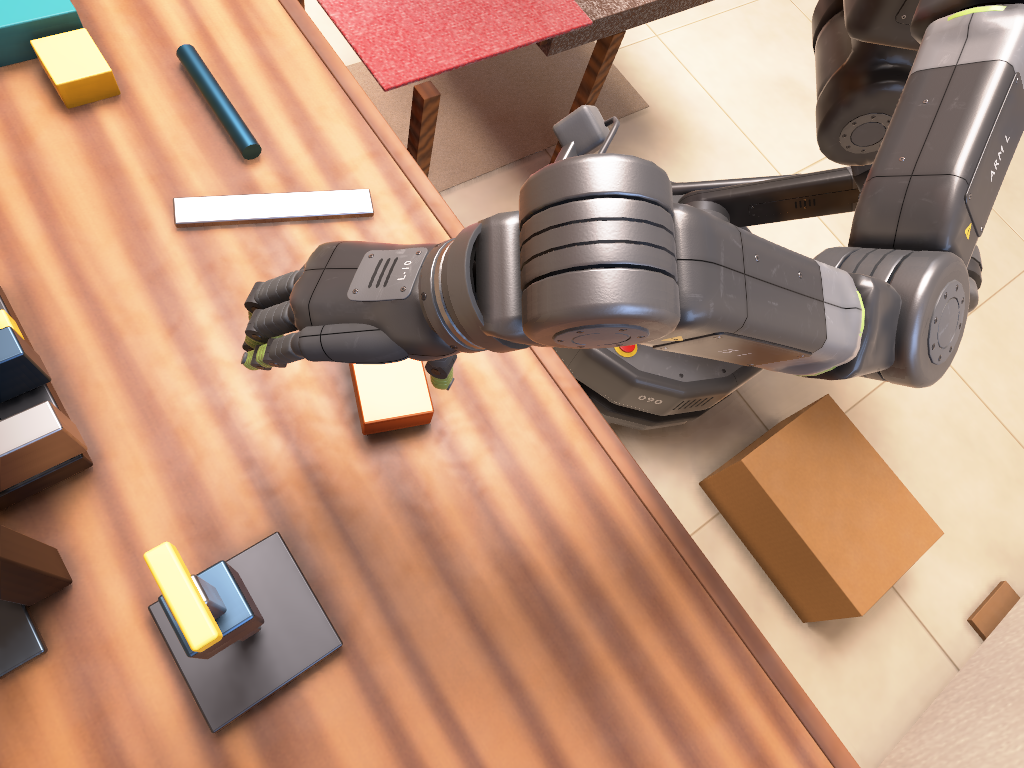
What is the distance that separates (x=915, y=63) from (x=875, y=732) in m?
1.306

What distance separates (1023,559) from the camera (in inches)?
61.30

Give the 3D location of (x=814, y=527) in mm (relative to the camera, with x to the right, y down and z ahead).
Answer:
(578, 274, 1265)

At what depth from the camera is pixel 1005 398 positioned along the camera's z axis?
1.745m

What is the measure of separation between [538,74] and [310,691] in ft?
5.722

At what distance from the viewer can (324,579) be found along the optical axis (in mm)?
516

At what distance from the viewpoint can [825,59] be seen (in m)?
0.861

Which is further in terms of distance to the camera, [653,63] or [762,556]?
[653,63]

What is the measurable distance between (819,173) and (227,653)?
1213mm

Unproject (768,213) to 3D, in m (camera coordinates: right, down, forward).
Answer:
(0.501, -0.333, 1.294)

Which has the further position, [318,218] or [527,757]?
[318,218]

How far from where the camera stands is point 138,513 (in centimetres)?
50.5

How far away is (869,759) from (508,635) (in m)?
1.166

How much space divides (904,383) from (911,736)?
1137 millimetres

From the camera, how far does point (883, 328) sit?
420 millimetres

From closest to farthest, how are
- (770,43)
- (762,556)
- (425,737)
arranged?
(425,737), (762,556), (770,43)

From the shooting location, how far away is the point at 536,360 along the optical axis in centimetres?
63.4

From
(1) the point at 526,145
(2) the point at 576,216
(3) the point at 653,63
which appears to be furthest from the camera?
(3) the point at 653,63

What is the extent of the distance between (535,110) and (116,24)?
124.6 centimetres

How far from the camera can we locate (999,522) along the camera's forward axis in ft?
5.196

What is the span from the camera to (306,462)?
54.8 centimetres

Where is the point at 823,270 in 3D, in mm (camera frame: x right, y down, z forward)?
(180, -65, 382)

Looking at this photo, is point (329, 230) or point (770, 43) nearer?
point (329, 230)
